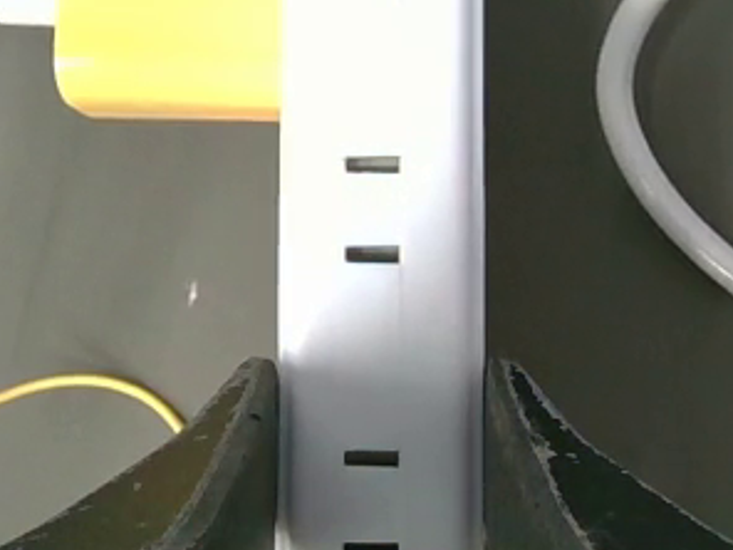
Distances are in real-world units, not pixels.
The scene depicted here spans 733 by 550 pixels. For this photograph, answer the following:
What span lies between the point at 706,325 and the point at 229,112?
0.312ft

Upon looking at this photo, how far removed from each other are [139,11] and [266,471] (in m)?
0.095

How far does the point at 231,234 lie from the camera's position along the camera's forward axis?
0.866 ft

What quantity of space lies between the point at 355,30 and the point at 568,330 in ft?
0.267

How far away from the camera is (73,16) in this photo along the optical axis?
0.563 ft

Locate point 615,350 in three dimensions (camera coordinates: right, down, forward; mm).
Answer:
(49, 15, 187)

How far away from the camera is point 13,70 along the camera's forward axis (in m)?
0.343

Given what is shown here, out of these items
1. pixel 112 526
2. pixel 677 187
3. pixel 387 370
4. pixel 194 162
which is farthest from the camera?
pixel 194 162

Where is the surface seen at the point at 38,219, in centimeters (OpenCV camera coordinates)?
(-10.9, -1.9, 32.9)

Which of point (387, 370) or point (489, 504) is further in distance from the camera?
point (387, 370)

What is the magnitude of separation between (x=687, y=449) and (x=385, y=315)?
0.072 meters

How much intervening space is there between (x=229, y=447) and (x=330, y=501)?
3.8cm

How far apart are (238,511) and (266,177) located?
0.173 metres

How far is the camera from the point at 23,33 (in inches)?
13.35

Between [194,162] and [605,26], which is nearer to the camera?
[605,26]

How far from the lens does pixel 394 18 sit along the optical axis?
0.143 meters

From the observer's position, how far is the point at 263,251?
256mm

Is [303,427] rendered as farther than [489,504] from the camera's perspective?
Yes

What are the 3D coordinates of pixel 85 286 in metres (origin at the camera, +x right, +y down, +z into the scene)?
(-0.088, 0.003, 0.309)

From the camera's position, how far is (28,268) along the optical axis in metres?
0.331

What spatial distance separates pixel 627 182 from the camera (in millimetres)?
187

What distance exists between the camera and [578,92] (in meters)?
0.195

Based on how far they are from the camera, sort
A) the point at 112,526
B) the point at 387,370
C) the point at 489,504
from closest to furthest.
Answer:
the point at 112,526
the point at 489,504
the point at 387,370
